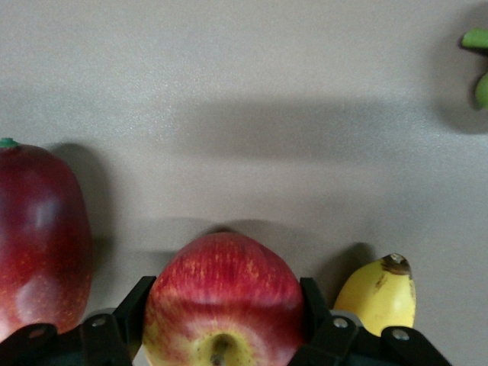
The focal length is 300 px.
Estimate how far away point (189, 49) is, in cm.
15.1
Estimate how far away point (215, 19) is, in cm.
14.8
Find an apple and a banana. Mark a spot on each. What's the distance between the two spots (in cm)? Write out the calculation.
Apple: pixel (224, 305), depth: about 11.2 cm
Banana: pixel (378, 293), depth: about 14.8 cm
Difference across the image: about 7.6 cm
Depth difference = 14.8 - 11.2 = 3.6 cm
Straight-line distance = sqrt(difference across the image^2 + depth difference^2) = sqrt(7.6^2 + 3.6^2) = 8.4 cm
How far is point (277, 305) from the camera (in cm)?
11.7
